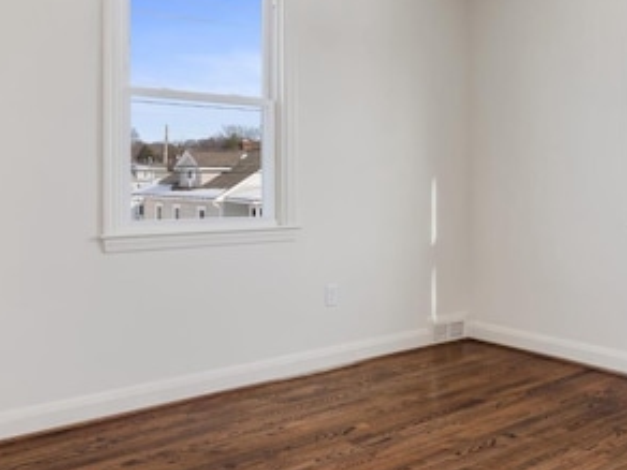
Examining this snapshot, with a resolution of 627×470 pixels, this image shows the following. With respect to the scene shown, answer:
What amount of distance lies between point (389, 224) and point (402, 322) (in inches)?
27.8

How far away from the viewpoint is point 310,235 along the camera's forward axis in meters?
4.40

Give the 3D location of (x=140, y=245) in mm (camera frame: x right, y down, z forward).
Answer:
(-870, 45, 3804)

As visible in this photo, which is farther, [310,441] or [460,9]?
[460,9]

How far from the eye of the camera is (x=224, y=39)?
4100 millimetres

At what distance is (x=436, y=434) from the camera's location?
3.25 meters

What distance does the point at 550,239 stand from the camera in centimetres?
449

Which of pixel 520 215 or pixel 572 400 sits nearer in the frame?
pixel 572 400

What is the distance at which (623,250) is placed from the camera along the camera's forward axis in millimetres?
4020

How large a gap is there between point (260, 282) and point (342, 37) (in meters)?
1.65

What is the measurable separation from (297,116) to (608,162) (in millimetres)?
1966

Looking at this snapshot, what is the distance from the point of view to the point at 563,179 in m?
4.37

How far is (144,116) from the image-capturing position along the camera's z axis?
387 centimetres

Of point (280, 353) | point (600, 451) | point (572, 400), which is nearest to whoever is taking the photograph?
point (600, 451)

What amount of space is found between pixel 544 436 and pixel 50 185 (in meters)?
2.63

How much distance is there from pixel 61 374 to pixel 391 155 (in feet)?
7.82

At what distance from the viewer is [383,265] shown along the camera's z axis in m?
4.73

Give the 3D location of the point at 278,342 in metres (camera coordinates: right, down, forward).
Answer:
(-0.19, 0.64, 4.30)

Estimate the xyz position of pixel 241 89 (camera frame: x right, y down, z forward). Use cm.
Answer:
(-40, -87, 416)

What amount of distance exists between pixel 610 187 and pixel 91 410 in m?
3.17

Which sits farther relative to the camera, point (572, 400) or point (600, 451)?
point (572, 400)

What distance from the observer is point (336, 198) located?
449 cm

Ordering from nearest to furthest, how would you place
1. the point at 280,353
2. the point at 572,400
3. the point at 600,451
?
the point at 600,451 → the point at 572,400 → the point at 280,353
